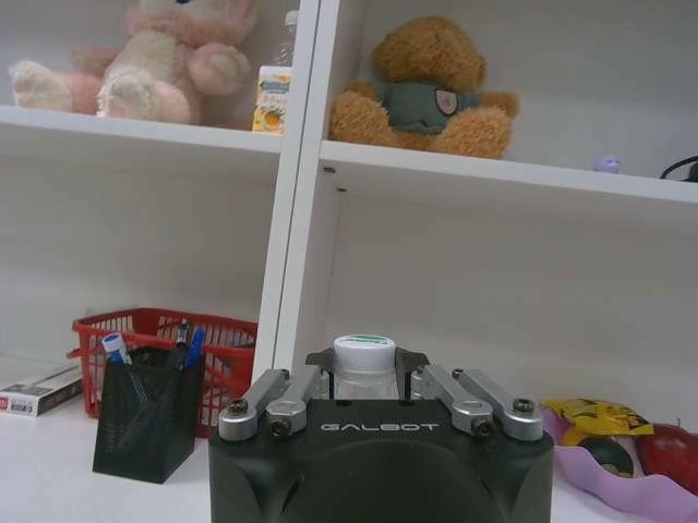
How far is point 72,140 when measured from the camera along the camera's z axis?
0.478 m

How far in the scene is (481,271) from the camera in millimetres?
630

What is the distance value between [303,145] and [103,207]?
0.438 m

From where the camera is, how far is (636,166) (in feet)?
2.005

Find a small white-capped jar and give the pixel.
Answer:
(364, 366)

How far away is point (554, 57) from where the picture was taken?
24.27 inches

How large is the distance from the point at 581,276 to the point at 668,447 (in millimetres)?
234

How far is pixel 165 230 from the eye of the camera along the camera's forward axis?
669mm

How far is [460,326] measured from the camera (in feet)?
2.080

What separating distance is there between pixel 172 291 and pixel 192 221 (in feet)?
0.376

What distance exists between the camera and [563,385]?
623mm

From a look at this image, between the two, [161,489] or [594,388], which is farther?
[594,388]

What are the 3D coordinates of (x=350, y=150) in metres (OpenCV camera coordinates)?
(0.005, -0.108, 0.406)

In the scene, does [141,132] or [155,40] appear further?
[155,40]

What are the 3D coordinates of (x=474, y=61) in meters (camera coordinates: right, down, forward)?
(0.171, -0.268, 0.559)

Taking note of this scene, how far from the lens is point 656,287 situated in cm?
60.8

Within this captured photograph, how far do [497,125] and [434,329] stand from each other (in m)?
0.317

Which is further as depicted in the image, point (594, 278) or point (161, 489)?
point (594, 278)
